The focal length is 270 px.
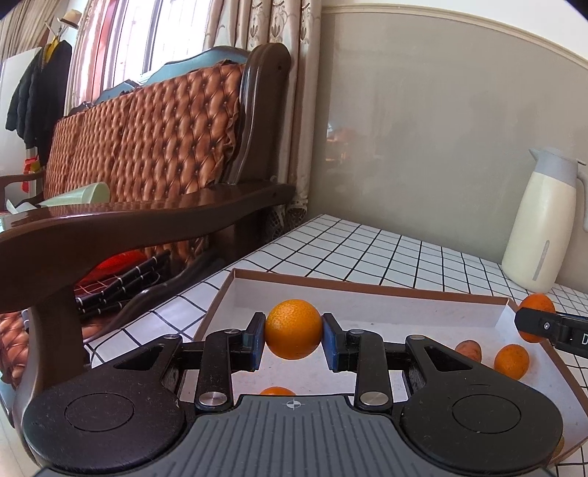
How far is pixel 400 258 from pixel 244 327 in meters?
0.318

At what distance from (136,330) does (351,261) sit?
0.326m

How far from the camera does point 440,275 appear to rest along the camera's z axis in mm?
416

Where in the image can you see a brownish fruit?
(469, 350)

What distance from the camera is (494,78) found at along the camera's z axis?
1.280ft

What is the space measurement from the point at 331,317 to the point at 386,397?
0.244ft

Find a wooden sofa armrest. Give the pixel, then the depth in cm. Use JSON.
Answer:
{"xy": [128, 227], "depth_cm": 27.4}

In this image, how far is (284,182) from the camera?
0.658m

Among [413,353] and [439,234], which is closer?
[413,353]

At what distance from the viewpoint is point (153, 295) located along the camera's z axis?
424 millimetres

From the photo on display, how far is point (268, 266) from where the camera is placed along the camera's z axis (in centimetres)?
38.9

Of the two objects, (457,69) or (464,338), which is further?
(457,69)

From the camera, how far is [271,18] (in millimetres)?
511

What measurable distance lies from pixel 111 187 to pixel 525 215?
1072 millimetres

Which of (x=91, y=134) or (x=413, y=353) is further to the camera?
(x=91, y=134)

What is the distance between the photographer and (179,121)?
0.568 metres

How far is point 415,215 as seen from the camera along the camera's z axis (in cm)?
58.9

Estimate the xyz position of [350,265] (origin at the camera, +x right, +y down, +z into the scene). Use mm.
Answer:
(87, 18, 419)

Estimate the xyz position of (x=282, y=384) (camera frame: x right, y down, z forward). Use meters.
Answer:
(-0.009, 0.105, 0.203)
